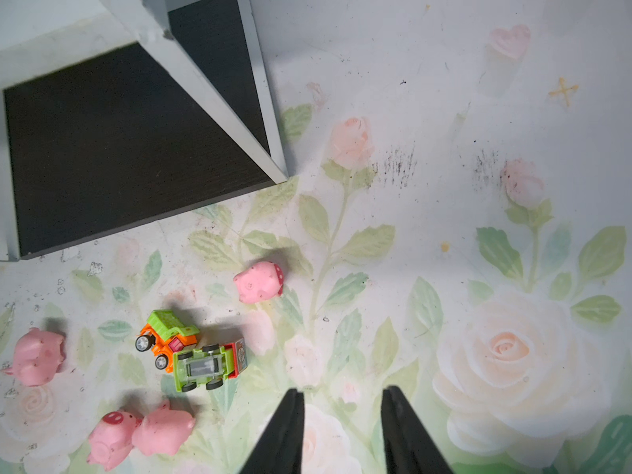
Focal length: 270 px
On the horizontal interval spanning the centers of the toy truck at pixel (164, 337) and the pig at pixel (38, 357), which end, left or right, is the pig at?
Left
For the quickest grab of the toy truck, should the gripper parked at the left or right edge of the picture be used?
Left
